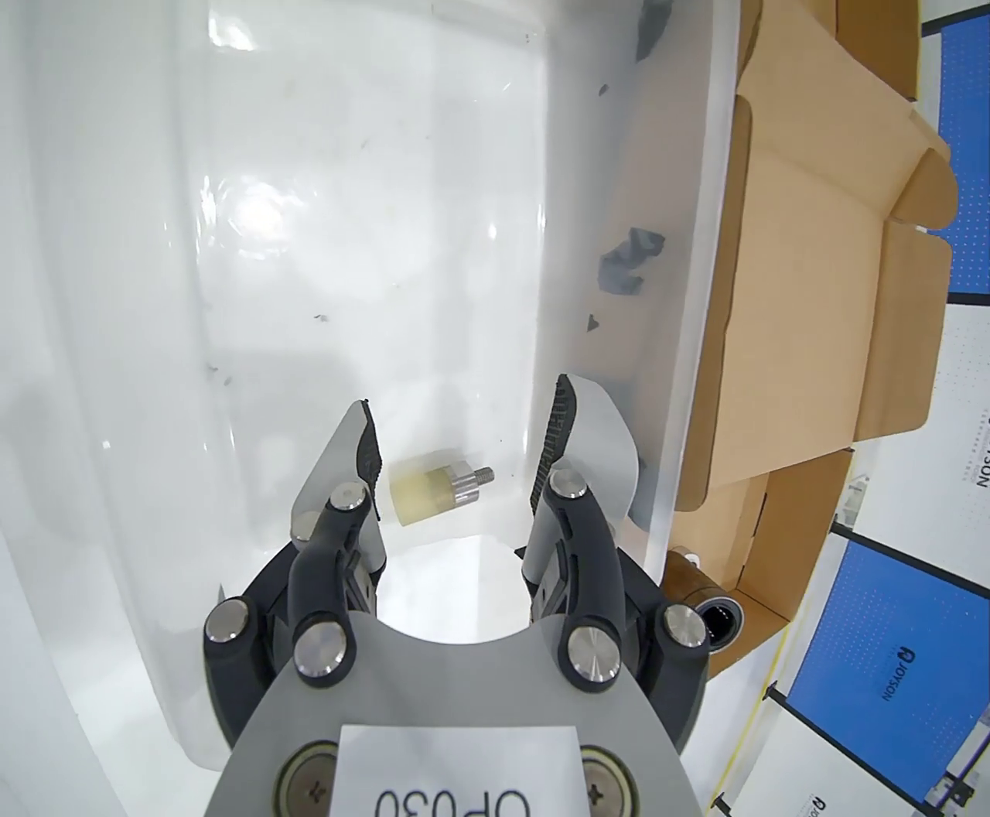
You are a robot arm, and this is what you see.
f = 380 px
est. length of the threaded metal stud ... 57 millimeters.
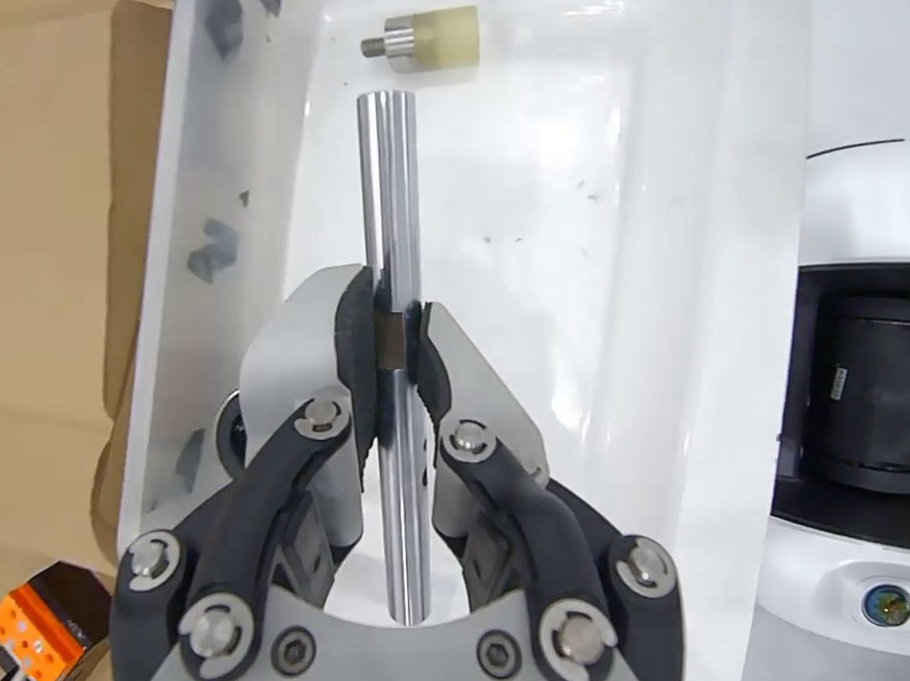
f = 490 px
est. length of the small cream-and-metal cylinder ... 60 millimeters.
